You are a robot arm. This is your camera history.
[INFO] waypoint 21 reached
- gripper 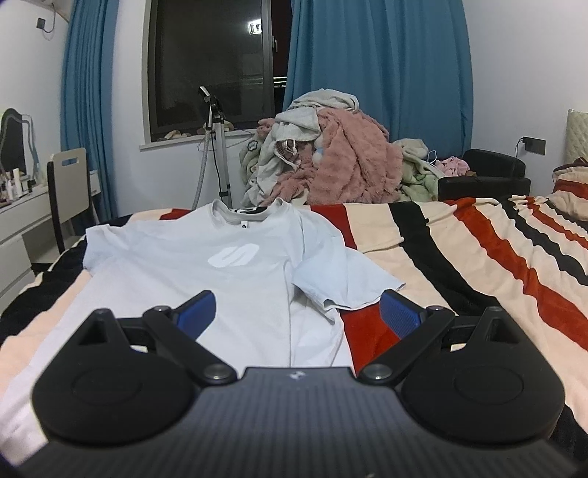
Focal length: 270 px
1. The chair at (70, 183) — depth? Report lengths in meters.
1.020
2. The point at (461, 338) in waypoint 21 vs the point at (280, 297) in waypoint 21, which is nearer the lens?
point at (461, 338) in waypoint 21
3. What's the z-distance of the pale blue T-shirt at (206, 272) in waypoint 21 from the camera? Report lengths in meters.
0.453
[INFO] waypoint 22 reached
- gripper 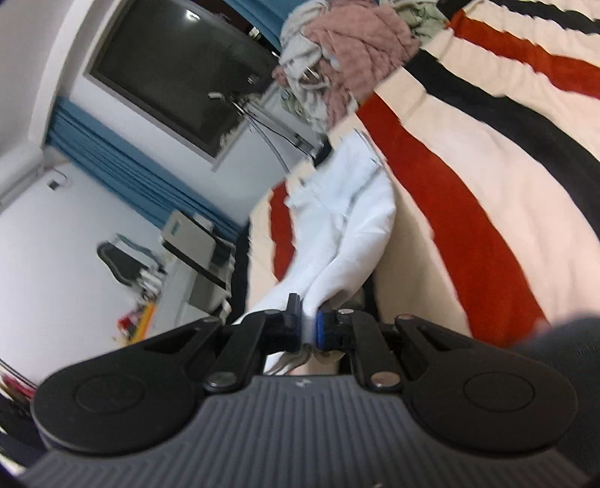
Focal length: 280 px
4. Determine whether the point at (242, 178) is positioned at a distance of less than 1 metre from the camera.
no
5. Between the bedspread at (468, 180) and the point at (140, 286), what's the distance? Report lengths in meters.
1.922
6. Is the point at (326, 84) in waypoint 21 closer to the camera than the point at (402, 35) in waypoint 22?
no
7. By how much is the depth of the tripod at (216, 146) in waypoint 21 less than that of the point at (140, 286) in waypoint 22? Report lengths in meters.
0.235
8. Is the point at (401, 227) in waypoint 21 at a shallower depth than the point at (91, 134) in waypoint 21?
yes
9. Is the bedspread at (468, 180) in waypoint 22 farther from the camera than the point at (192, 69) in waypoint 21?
no
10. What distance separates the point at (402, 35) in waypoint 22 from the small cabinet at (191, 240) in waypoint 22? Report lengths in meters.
1.629
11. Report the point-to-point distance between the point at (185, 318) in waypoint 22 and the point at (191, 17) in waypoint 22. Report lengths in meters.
2.021
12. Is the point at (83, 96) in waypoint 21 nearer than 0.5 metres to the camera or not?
no
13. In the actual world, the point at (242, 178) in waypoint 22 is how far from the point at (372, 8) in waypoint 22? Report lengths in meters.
1.520
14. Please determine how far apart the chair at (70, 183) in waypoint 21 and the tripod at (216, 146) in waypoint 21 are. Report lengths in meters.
0.844
